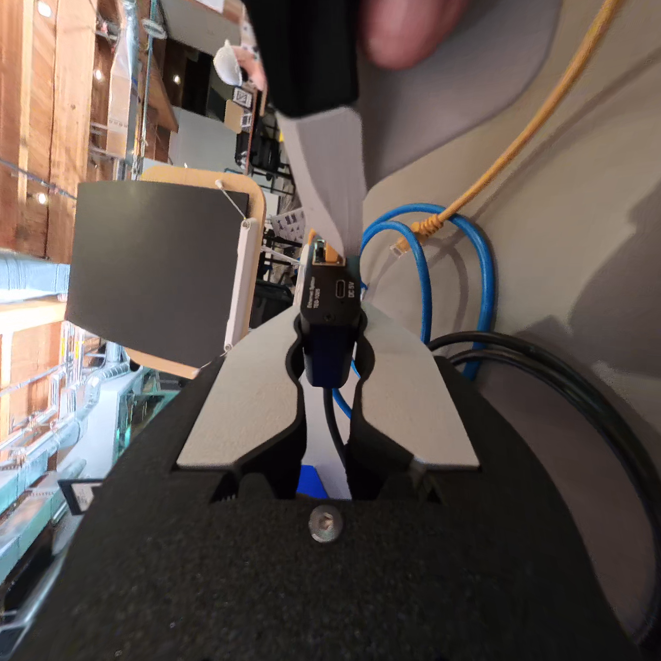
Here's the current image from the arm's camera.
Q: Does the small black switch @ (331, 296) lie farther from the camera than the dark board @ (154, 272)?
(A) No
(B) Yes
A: (A) No
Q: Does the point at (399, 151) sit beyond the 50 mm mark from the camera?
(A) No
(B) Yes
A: (B) Yes
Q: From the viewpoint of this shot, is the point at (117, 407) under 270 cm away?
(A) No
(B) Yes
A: (A) No
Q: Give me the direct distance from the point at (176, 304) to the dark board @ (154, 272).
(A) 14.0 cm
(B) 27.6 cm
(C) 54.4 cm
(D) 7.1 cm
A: (D) 7.1 cm
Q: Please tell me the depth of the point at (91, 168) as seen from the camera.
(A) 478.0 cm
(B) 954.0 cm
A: (A) 478.0 cm
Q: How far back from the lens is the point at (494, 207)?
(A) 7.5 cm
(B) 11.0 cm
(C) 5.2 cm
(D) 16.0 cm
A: (D) 16.0 cm
